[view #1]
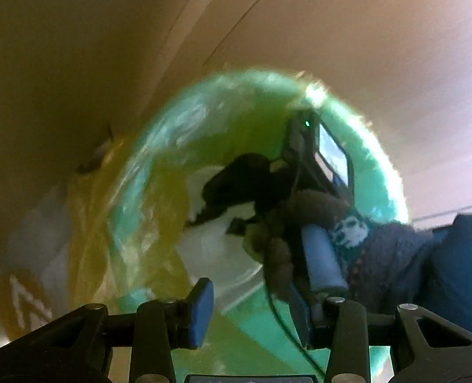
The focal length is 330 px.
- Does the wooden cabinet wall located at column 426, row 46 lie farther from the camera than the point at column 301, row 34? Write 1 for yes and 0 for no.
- 0
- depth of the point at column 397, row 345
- 3in
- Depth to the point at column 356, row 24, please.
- 12in
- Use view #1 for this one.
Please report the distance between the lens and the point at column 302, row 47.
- 14in
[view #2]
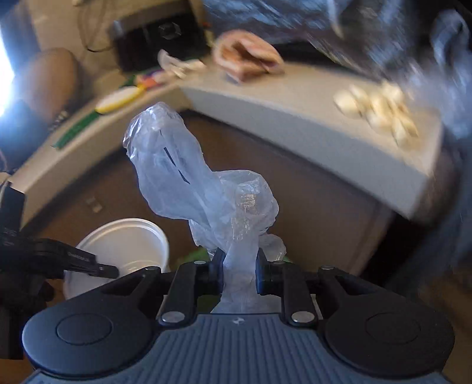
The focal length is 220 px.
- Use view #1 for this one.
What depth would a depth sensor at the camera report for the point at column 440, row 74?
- 11in
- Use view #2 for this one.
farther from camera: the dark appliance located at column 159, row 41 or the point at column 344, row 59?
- the dark appliance located at column 159, row 41
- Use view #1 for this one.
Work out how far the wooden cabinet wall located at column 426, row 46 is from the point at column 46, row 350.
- 14in
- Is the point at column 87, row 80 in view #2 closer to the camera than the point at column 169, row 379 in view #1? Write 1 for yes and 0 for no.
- 0
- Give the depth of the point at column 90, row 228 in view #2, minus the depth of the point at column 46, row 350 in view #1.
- 14in
